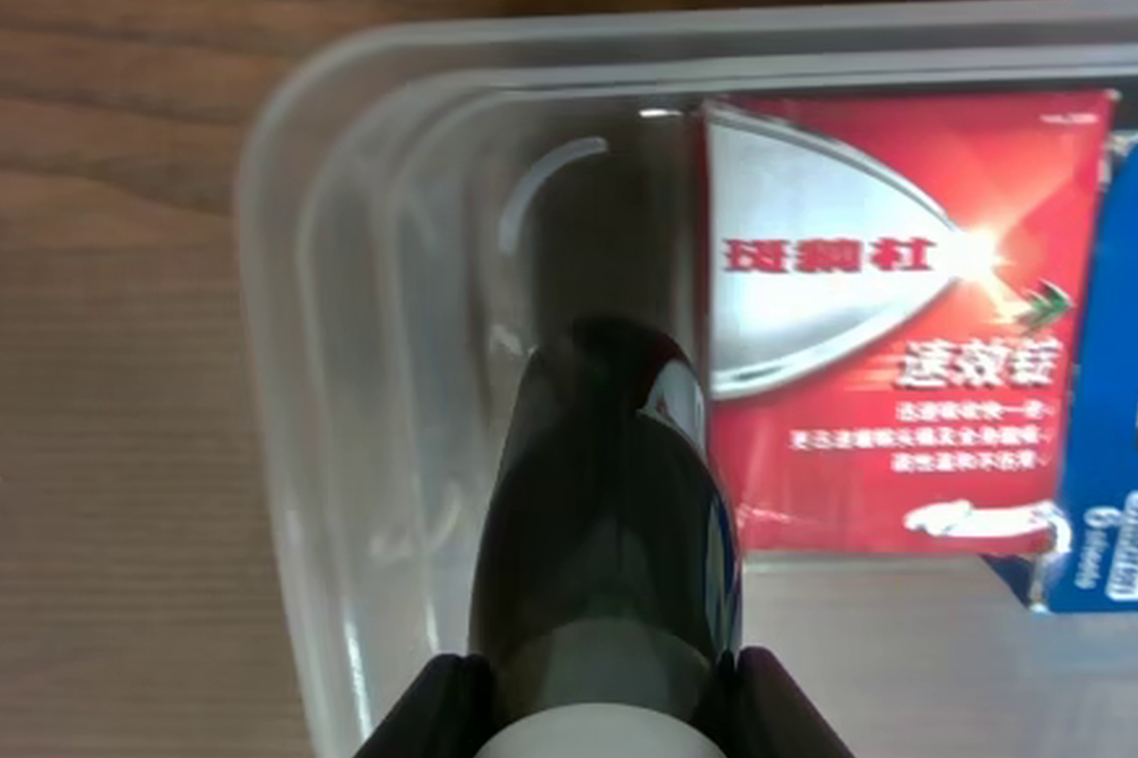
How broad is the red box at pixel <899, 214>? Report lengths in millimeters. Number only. 63
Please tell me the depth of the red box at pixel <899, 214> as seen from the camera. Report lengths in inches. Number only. 5.6
